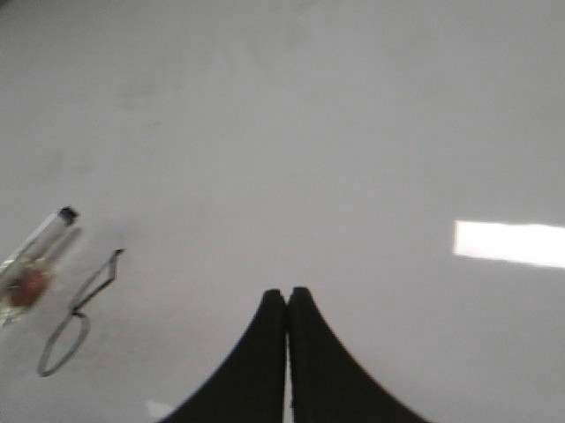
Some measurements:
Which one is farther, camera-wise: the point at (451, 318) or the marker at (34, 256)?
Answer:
The marker at (34, 256)
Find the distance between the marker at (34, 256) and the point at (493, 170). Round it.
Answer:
34 centimetres
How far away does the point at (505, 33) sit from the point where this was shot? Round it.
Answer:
31 centimetres
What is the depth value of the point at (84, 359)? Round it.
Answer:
28 centimetres
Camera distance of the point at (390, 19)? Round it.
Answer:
36 centimetres
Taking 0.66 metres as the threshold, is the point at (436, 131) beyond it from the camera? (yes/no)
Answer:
No
